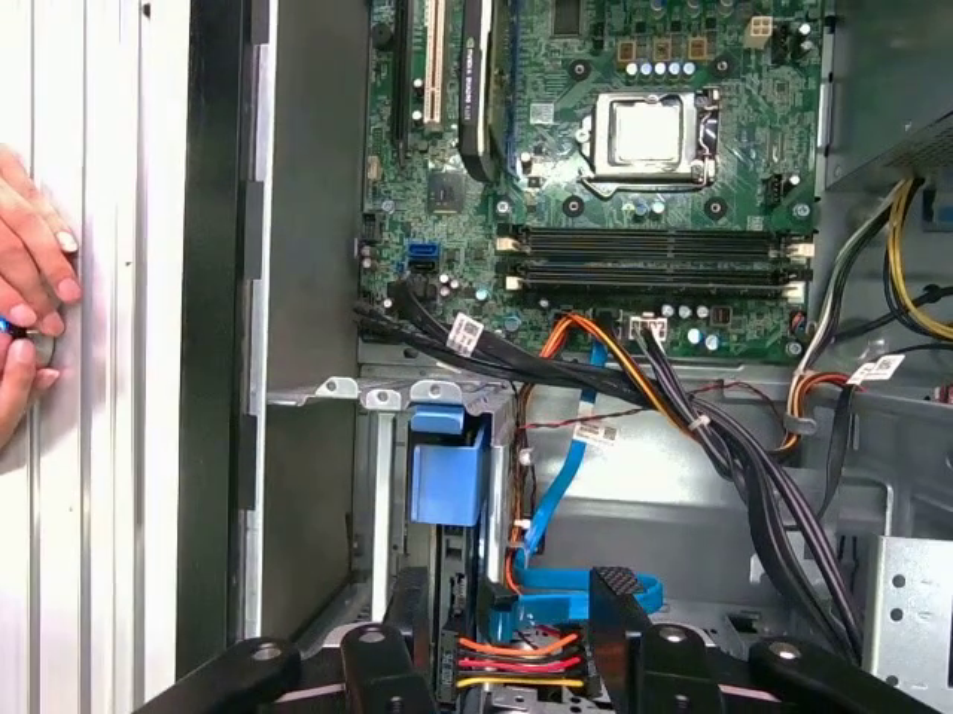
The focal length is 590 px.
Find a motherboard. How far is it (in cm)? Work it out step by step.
Pixel: (603, 159)
Edges: (366, 161), (815, 182)
Apparent span = √((815 − 366)² + (182 − 161)²) = 449 px
Actual span ≈ 24.4 cm
Distance from the camera = focal length × actual span ÷ apparent span = 590 × 24.4 ÷ 449 = 32.1 cm
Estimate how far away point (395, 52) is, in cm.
33.2
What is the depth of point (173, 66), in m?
0.381
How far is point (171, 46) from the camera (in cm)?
38.1
